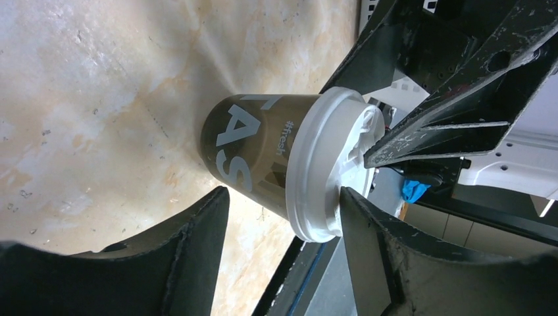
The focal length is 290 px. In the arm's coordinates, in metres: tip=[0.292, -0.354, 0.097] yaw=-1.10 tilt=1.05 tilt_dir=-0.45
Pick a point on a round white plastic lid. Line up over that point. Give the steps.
Round white plastic lid: pixel (341, 128)
Spot straight below the gripper: (283, 194)
Offset right in the picture ~ 0.011 m
Offset up in the picture ~ 0.036 m
Picture right, in the arm's axes = (cos(yaw), sin(yaw)) = (cos(-1.10), sin(-1.10)) = (0.454, -0.891)
Picture up, in the arm's axes = (-sin(yaw), cos(yaw)) = (0.891, 0.454)
Move = offset right * picture right + offset up * picture up = 0.011 * (0.454, -0.891) + 0.036 * (0.891, 0.454) = (0.037, 0.007) m
Goal = tip + move = (0.292, -0.354) + (0.037, 0.007) = (0.329, -0.347) m
Length of the move = sqrt(0.037**2 + 0.007**2) = 0.038 m
Lined up before moving (within 0.02 m)? 0.038 >= 0.02, so no
